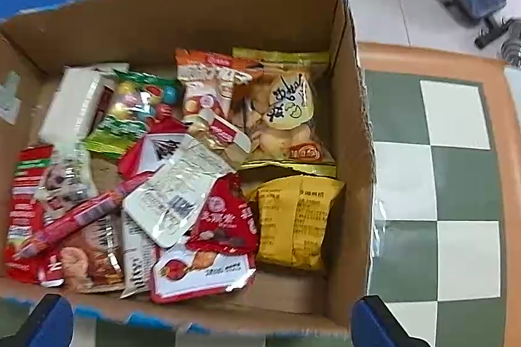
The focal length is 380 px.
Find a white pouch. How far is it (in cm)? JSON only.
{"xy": [177, 196], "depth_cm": 31.0}
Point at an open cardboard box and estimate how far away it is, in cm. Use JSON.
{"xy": [164, 24], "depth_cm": 32.0}
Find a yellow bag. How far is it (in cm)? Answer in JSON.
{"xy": [296, 227], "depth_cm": 27.3}
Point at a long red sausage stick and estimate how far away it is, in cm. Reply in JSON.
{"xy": [84, 221], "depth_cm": 32.3}
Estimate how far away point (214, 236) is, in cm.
28.5
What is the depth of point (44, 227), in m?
0.34
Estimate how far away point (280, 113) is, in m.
0.30
